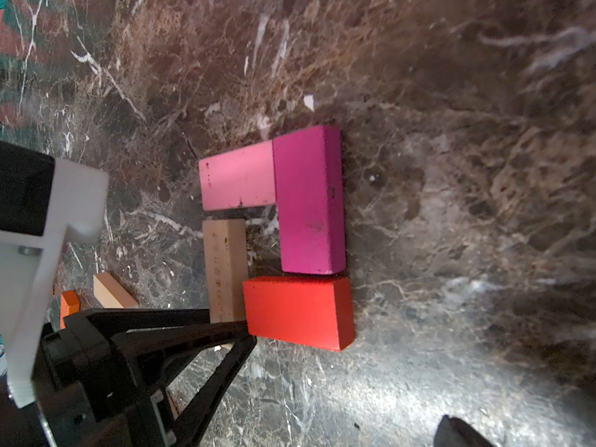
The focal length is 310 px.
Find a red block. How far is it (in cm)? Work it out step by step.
Pixel: (299, 309)
Opposite edges: (298, 343), (300, 276)
Span in pixels = sqrt((300 - 298)^2 + (343 - 276)^2) = 67 px
True span ≈ 3.1 cm
Depth = focal length * true span / span in pixels = 310 * 3.1 / 67 = 14.3 cm
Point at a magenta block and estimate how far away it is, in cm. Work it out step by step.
Pixel: (305, 150)
Opposite edges: (277, 202), (343, 199)
Span in pixels = sqrt((343 - 277)^2 + (202 - 199)^2) = 66 px
True span ≈ 3.1 cm
Depth = focal length * true span / span in pixels = 310 * 3.1 / 66 = 14.6 cm
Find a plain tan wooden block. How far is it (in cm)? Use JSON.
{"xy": [110, 294], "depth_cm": 31.4}
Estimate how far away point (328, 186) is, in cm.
13.4
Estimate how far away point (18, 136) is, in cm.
52.7
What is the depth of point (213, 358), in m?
0.234
